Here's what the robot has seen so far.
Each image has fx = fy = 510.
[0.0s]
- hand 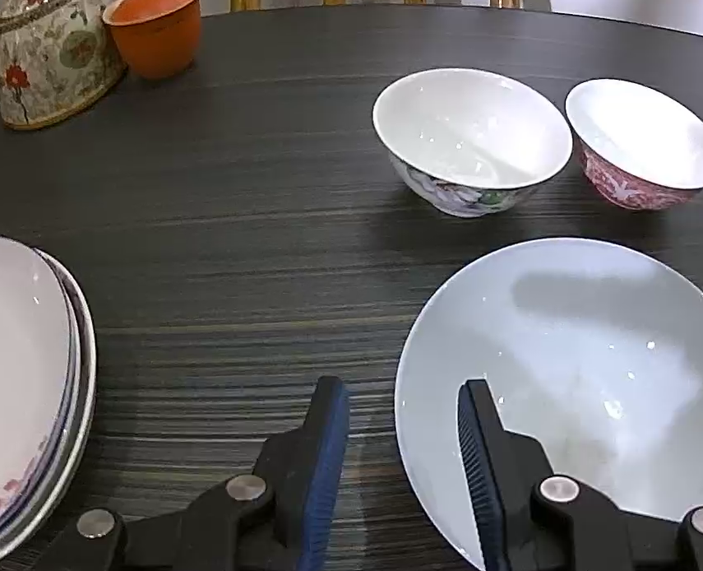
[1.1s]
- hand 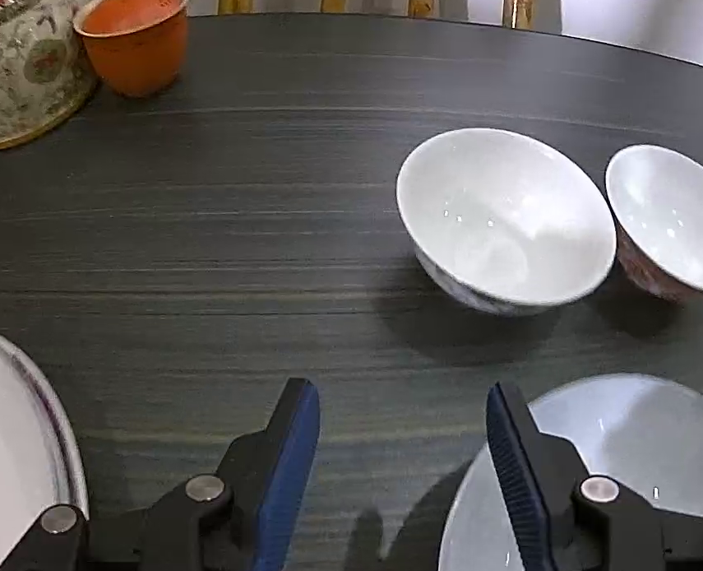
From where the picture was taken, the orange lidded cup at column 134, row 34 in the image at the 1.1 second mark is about 282 millimeters away.
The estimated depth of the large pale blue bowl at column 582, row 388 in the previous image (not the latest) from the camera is 209 millimeters.
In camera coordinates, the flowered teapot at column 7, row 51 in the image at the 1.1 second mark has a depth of 259 millimeters.
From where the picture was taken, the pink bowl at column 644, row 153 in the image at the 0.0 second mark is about 305 millimeters away.
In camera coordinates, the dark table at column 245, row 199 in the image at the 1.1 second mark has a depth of 294 millimeters.
